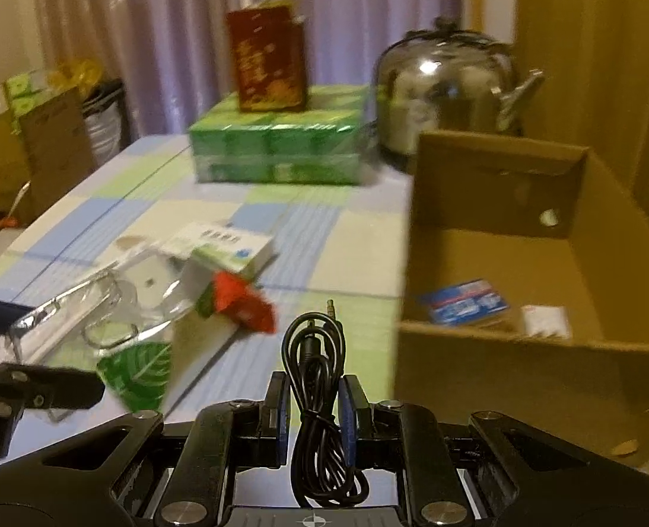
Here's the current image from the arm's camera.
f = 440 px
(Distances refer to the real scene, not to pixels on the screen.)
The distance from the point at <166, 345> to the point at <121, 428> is 0.282 m.
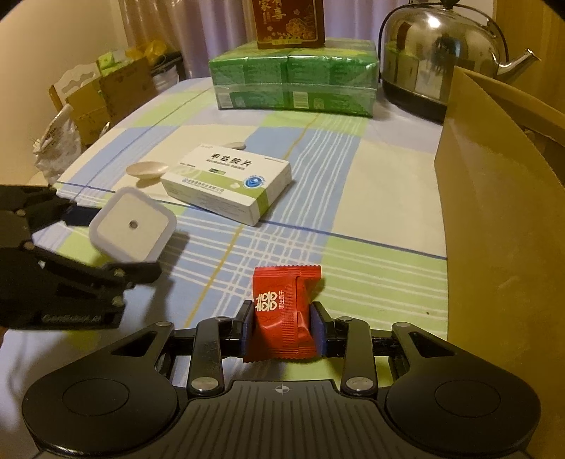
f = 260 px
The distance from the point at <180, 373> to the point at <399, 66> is 0.486 m.
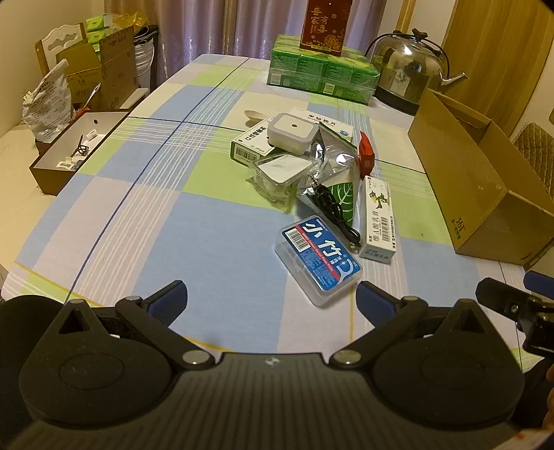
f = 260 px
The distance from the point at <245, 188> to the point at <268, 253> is 0.101 m.
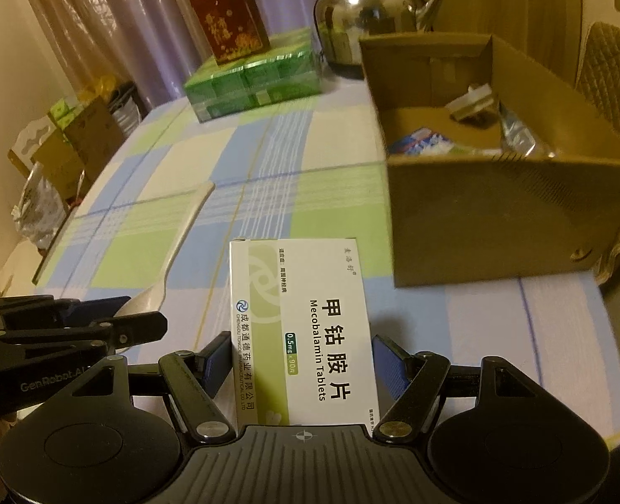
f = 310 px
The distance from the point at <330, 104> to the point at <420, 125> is 0.174 m.
